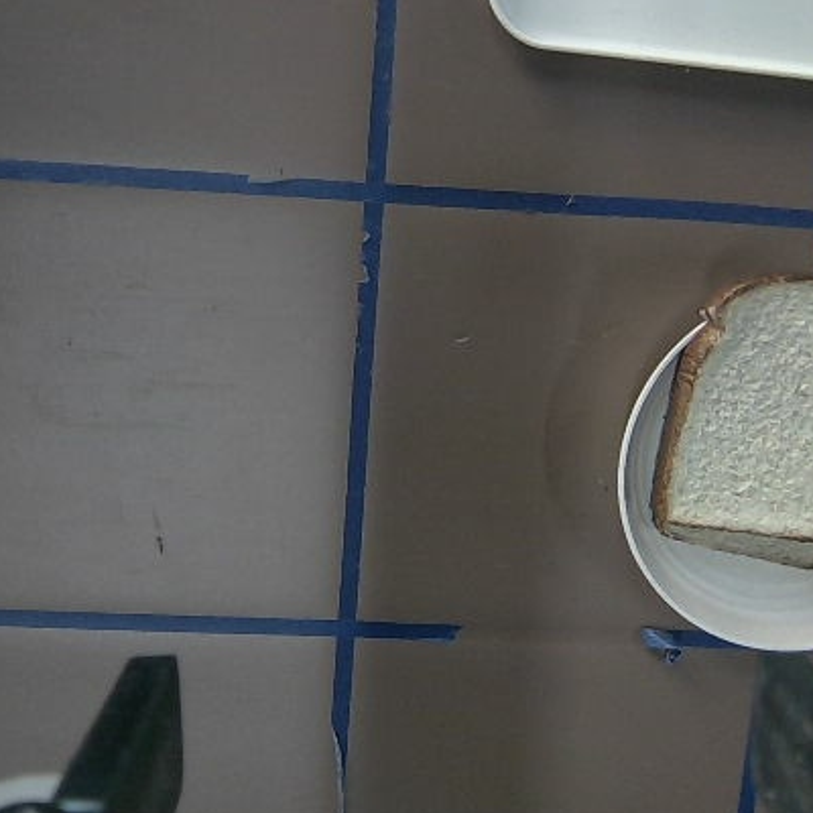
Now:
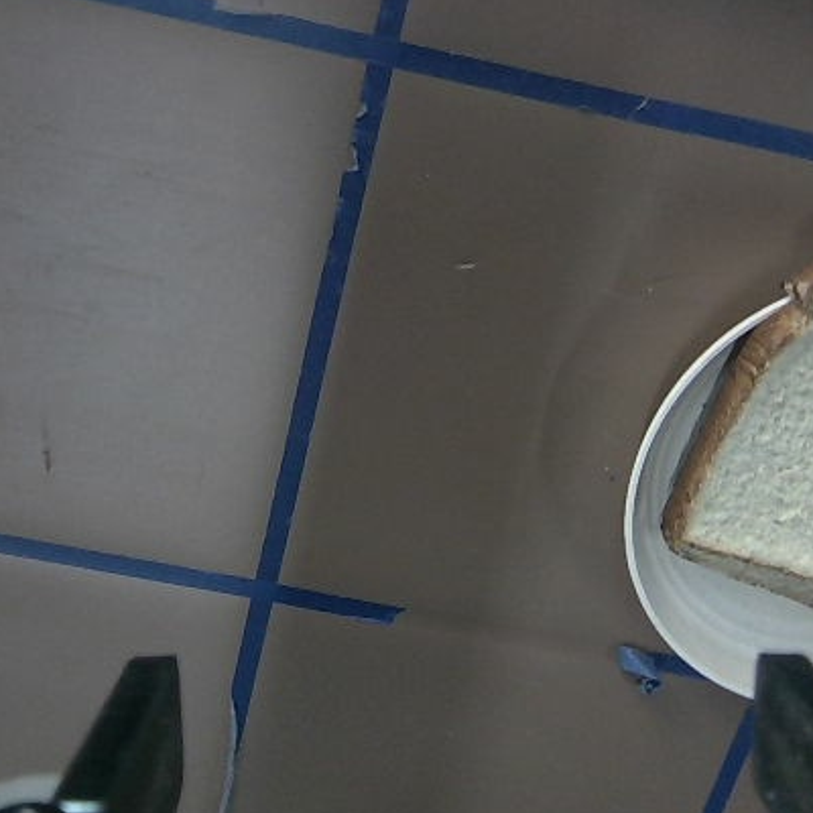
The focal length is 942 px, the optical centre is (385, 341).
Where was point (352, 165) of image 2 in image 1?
[364, 278]
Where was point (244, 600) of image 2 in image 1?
[332, 639]
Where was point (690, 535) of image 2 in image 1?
[672, 516]
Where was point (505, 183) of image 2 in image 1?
[480, 272]
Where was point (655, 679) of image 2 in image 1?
[676, 650]
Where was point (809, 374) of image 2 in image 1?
[733, 374]
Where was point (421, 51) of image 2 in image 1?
[402, 188]
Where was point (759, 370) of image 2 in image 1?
[694, 377]
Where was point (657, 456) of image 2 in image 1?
[637, 463]
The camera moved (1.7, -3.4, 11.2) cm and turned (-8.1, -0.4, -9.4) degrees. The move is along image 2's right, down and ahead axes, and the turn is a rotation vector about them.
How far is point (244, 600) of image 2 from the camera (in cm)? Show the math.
In image 1: (332, 639)
Lens distortion: small
Corrected for the turn = (332, 639) rotated by (8.1, 0.4, 9.4) degrees = (305, 487)
Parallax in y = 487 - 600 = -113 px
Pixels from centre = 487 - 341 = 146 px
Depth = (focal length · move down - pixels from centre · move ahead) / parallax = (942 · (-3.4) - 146 · 11.2) / (-113) = (-3202.8 - 1635.2) / (-113) = -4838 / (-113) = 42.8 cm
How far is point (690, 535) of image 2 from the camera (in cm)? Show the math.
In image 1: (672, 516)
Lens distortion: small
Corrected for the turn = (672, 516) rotated by (8.1, 0.4, 9.4) degrees = (652, 426)
Parallax in y = 426 - 535 = -109 px
Pixels from centre = 426 - 341 = 85 px
Depth = (focal length · move down - pixels from centre · move ahead) / parallax = (942 · (-3.4) - 85 · 11.2) / (-109) = (-3202.8 - 952) / (-109) = -4154.8 / (-109) = 38.1 cm
